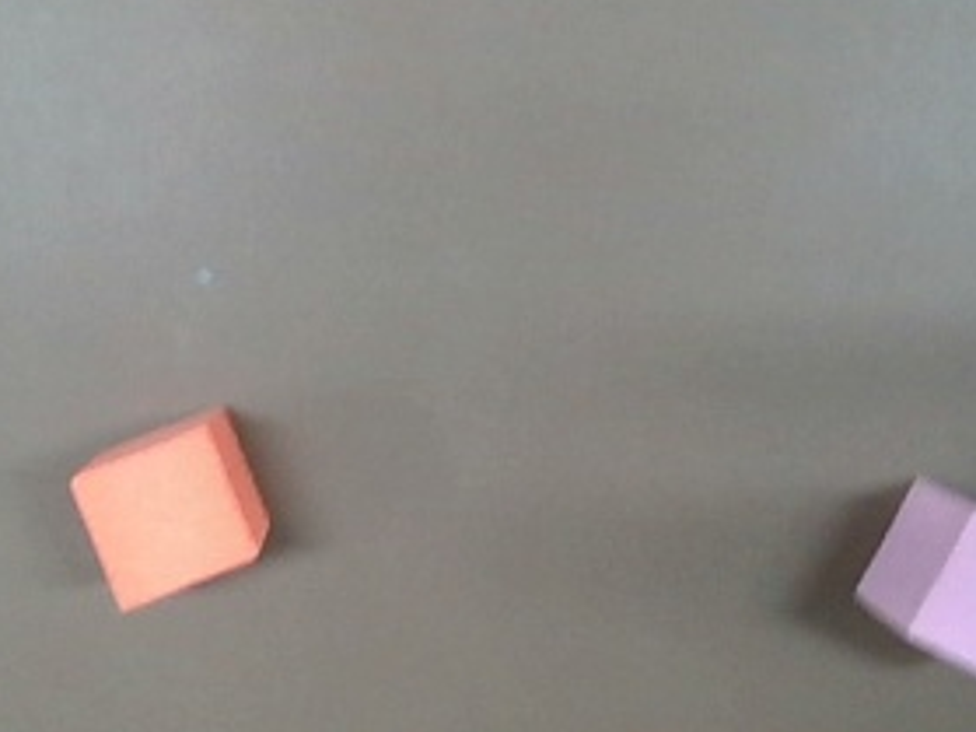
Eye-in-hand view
If the robot picked up the orange cube located at (173, 506), which horizontal direction would it need to carry it to reach the small matte pink cube located at (963, 583)?
1. right
2. left

1

Is the orange cube located at (173, 506) less than 40 mm wide?
1. Yes
2. No

2

